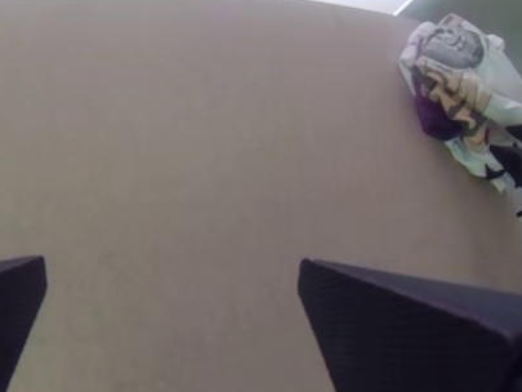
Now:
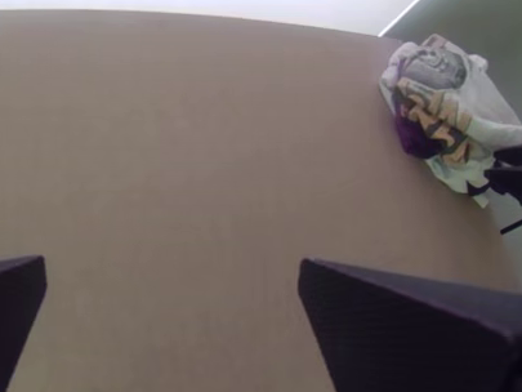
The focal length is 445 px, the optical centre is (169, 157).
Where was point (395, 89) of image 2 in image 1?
[414, 68]
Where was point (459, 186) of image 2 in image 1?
[478, 169]
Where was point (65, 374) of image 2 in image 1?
[83, 370]
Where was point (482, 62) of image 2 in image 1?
[499, 41]
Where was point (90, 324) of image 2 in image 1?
[109, 316]
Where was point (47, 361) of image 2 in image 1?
[64, 357]
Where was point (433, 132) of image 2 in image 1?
[455, 113]
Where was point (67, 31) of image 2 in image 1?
[80, 8]
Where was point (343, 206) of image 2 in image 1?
[365, 190]
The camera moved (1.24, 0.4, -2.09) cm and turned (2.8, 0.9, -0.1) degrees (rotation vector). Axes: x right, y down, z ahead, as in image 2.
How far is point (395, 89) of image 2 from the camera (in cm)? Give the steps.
Same point in image 1: (414, 68)
Lens distortion: too large to triangulate
Depth ≈ 69.4 cm
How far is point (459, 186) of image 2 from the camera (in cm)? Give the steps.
Same point in image 1: (478, 169)
Lens distortion: too large to triangulate
Depth ≈ 65.6 cm
